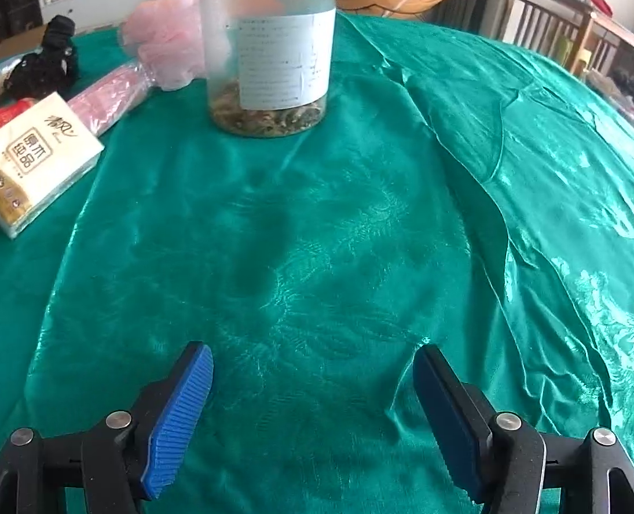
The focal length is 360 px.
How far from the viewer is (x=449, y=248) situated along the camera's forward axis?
16.6 cm

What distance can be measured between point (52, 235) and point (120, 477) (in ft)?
0.504

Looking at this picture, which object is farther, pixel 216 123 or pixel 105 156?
pixel 216 123

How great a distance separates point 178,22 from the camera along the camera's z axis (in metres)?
0.207

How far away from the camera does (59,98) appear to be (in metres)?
0.160

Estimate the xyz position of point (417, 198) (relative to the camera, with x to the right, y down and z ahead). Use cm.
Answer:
(5.5, -3.2, 18.9)

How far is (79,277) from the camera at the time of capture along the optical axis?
13.8 cm

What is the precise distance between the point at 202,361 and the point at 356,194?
0.120 meters

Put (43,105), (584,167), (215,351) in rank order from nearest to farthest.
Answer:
(215,351), (43,105), (584,167)

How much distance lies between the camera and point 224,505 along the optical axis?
0.298 ft

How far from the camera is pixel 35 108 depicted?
148 millimetres

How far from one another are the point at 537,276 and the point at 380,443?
0.386 feet

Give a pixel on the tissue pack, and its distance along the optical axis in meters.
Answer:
(31, 156), 0.144 meters

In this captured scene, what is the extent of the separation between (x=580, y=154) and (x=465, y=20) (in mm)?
2416

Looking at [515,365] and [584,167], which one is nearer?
[515,365]

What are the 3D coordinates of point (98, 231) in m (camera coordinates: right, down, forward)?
(-0.110, -0.013, 0.157)

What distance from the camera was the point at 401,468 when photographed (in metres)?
0.102

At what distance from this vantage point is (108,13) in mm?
1907
